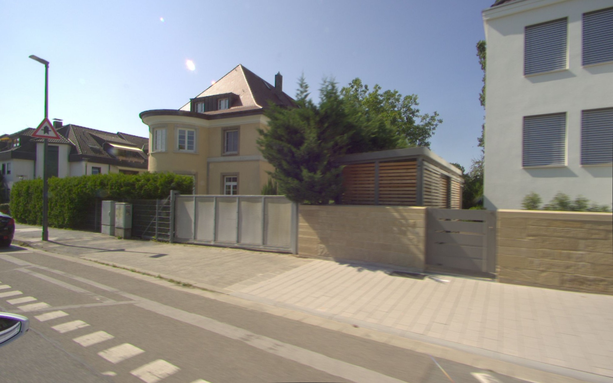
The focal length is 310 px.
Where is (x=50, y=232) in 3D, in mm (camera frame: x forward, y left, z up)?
(13265, 10829, -1425)

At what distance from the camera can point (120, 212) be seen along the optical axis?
42.1 feet

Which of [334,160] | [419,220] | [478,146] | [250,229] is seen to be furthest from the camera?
[478,146]

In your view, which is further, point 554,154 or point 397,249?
point 554,154

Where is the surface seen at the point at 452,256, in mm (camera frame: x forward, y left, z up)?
(6437, -2998, -1158)

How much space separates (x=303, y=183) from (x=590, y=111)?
30.9 ft

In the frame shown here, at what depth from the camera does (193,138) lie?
2718 cm

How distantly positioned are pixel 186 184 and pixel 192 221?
1.55m

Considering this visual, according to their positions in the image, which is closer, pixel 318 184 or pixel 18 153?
pixel 318 184

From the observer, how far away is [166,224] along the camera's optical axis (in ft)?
40.9

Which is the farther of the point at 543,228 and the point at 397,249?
the point at 397,249

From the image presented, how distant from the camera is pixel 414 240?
670 centimetres

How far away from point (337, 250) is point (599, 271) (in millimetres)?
4785

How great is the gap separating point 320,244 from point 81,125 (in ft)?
153

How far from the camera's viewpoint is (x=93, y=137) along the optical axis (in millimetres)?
41158

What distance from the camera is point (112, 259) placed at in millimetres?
8166

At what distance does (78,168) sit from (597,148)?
149 ft

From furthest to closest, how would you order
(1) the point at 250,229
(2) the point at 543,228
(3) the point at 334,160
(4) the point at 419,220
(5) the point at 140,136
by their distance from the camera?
(5) the point at 140,136 → (1) the point at 250,229 → (3) the point at 334,160 → (4) the point at 419,220 → (2) the point at 543,228

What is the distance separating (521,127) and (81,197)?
1834 centimetres

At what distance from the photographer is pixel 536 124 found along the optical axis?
10.5m

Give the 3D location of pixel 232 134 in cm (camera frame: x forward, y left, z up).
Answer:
(2212, 523, 423)

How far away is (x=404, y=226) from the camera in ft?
22.4

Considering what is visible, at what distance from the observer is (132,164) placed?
137 feet
